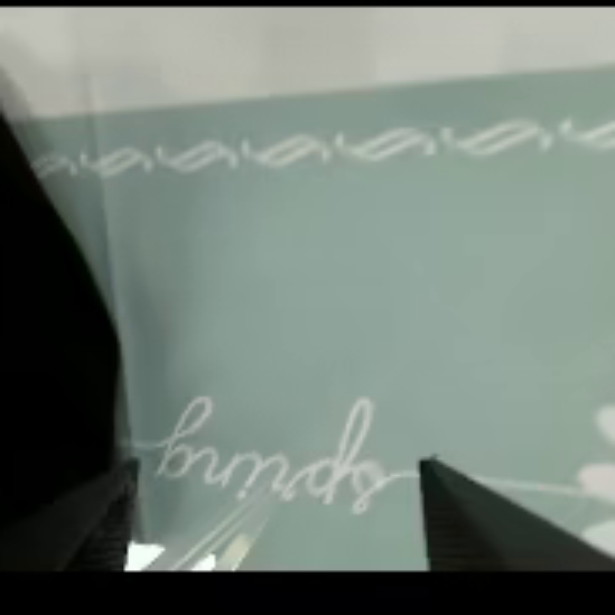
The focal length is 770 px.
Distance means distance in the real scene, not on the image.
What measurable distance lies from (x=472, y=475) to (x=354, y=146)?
0.395ft

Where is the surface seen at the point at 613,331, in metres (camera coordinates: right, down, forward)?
(0.094, 0.007, 0.241)

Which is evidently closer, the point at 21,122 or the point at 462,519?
the point at 462,519

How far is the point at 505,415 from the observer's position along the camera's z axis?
0.852ft

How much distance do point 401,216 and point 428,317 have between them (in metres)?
0.04

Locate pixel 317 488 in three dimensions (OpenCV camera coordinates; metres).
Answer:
(0.004, 0.070, 0.295)

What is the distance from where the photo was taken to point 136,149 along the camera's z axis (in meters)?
0.29

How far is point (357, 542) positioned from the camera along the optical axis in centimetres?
29.3

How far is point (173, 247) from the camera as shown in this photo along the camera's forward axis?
0.30 m

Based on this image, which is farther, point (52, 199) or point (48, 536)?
point (52, 199)

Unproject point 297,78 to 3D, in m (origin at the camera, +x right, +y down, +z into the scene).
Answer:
(-0.004, -0.077, 0.263)

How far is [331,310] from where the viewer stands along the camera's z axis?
0.28m

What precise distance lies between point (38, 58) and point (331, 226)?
134 millimetres

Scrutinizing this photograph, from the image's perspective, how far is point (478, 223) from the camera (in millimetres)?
251

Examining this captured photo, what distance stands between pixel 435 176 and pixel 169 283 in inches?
4.38

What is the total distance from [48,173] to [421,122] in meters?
0.15

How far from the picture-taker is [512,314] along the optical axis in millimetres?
252

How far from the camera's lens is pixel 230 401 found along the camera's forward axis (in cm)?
30.2

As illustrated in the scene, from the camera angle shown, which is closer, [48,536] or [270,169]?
[48,536]

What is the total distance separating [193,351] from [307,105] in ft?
0.34

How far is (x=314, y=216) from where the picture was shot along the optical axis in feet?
0.89
